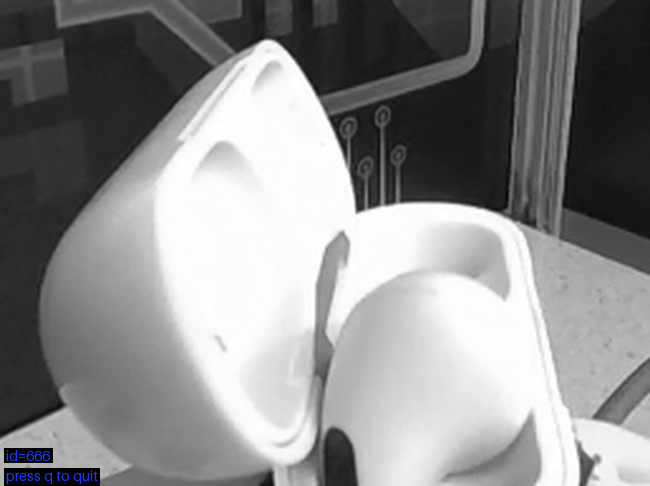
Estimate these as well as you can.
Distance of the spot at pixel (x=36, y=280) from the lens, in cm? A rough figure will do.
62 cm

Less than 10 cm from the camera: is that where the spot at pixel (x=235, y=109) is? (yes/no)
yes

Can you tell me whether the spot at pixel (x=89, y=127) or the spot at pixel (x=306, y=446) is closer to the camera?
the spot at pixel (x=306, y=446)

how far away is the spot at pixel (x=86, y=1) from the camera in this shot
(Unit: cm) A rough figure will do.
58 cm

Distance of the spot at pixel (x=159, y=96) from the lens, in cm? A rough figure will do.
63 cm

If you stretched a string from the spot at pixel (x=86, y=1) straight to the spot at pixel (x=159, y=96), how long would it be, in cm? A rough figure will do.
8 cm

